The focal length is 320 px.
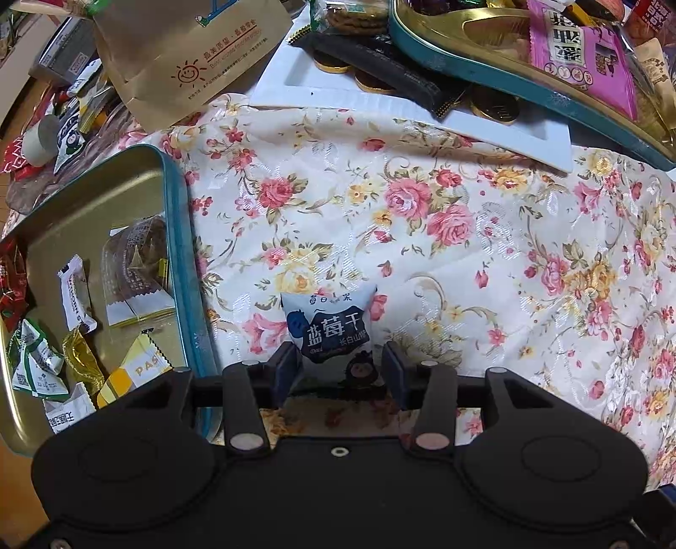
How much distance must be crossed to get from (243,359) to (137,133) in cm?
20.4

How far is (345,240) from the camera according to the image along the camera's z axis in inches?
6.93

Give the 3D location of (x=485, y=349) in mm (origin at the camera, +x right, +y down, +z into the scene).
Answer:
(81, 41, 160)

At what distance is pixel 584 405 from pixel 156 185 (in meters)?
0.33

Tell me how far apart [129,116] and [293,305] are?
22.0 centimetres

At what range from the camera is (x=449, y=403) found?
7.6 cm

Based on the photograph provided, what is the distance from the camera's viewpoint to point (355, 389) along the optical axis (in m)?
0.16

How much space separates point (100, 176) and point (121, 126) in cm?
5.3

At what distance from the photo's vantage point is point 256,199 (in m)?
0.19

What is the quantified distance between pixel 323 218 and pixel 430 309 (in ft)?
0.26

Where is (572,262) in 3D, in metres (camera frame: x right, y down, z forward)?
(0.147, -0.008, 0.162)

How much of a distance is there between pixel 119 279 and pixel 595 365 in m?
0.30

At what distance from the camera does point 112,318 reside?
0.539ft

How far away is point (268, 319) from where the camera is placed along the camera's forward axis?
0.567 ft

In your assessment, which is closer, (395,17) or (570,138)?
(395,17)

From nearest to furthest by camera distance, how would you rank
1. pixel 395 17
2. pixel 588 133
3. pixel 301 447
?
pixel 301 447, pixel 395 17, pixel 588 133

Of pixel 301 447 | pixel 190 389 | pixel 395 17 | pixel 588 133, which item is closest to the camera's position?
pixel 301 447

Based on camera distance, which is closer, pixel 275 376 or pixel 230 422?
pixel 230 422

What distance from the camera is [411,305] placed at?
0.551 ft

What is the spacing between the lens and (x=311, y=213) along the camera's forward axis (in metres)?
0.18

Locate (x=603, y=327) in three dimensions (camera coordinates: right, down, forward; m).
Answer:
(0.171, 0.034, 0.151)

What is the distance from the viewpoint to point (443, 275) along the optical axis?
16.9 cm
